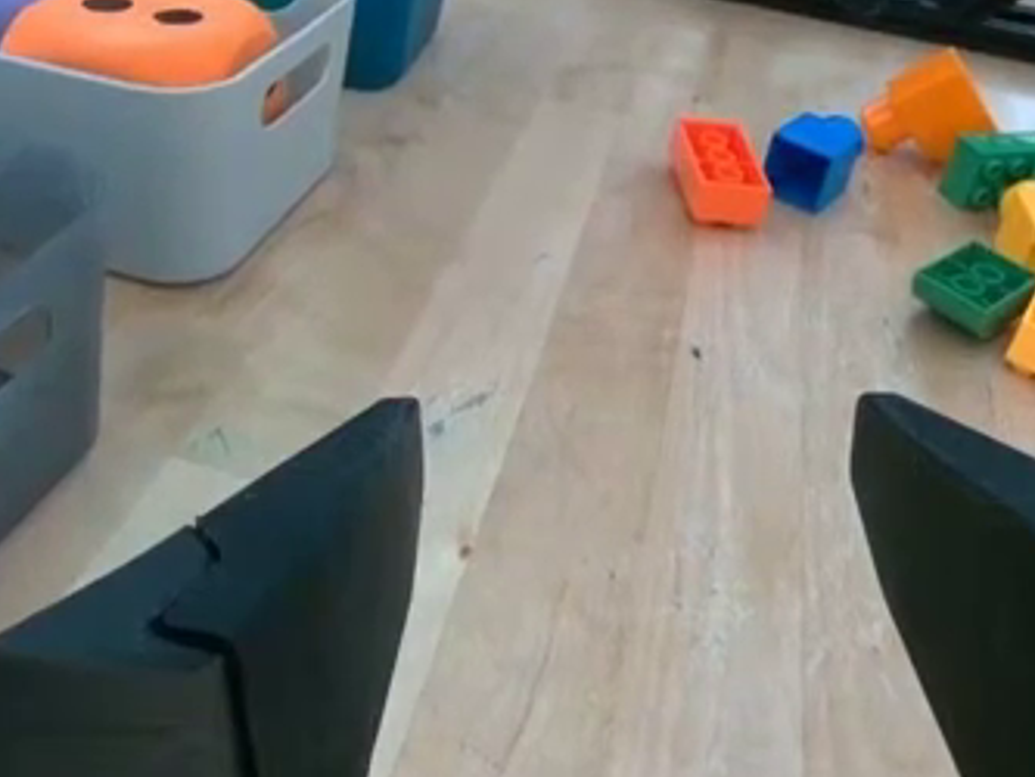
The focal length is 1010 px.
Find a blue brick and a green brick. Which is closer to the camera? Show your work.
Blue brick: pixel (818, 144), depth ≈ 47.5 cm
Green brick: pixel (977, 287), depth ≈ 41.0 cm
Compare the depths: 41.0 < 47.5
Closer: green brick
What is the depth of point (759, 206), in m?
0.456
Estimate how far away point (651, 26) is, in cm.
65.4
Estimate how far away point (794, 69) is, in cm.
62.6
